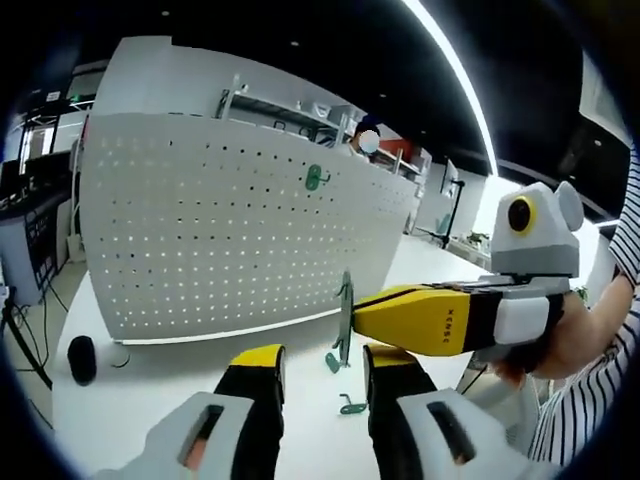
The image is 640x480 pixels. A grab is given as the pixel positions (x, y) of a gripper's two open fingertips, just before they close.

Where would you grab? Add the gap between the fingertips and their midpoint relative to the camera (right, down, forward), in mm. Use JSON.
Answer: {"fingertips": [[321, 352], [342, 377]], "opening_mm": 70, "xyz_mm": [19, 224, 359]}

